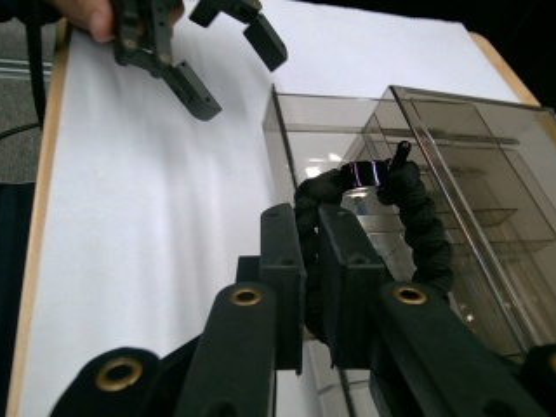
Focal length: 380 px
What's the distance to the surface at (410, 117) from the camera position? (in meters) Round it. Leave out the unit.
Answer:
0.21
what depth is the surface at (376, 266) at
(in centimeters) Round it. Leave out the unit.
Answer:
8
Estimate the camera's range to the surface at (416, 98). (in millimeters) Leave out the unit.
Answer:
221
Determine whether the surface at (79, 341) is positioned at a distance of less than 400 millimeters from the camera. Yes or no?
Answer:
Yes.
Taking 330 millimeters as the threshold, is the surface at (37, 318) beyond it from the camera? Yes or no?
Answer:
No.
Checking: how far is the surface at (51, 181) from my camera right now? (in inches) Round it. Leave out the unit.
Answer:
10
